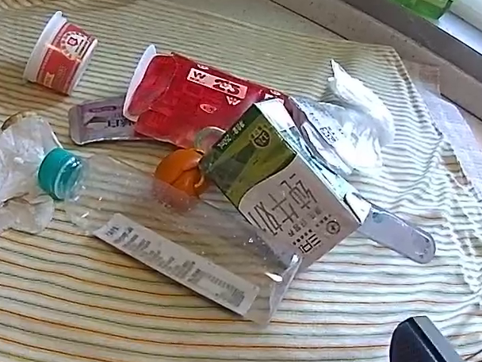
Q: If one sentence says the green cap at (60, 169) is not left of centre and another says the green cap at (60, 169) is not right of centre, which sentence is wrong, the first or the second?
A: the first
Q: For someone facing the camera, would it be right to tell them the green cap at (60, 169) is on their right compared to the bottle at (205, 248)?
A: yes
